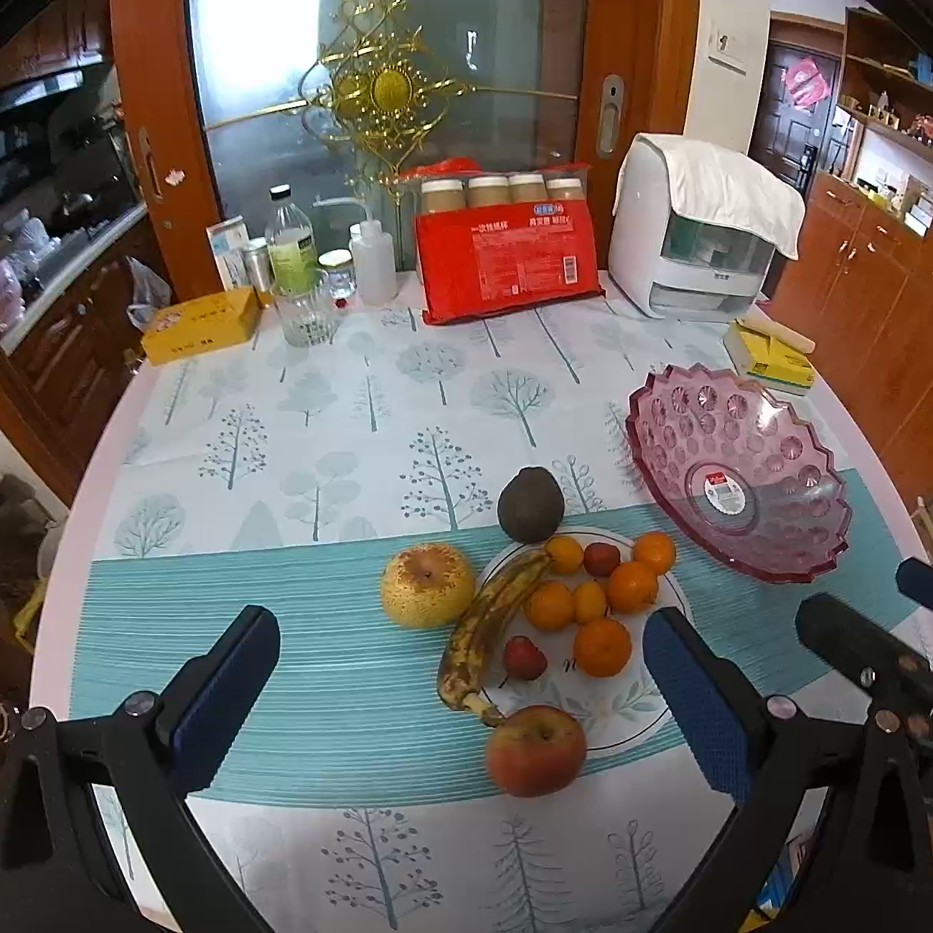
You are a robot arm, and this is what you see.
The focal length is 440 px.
> Find the true width of the speckled yellow pear at x=428, y=581.
That'd be about 69 millimeters.
> The plate at x=620, y=710 is how far from the yellow tissue pack at x=225, y=319?
They're about 672 millimeters apart.
> What distance is the white appliance at x=687, y=270 from the camera at?
527 millimeters or so.
> quick check: the bowl at x=743, y=474 or the yellow tissue pack at x=225, y=319 closer to cam?
Pretty sure it's the bowl.
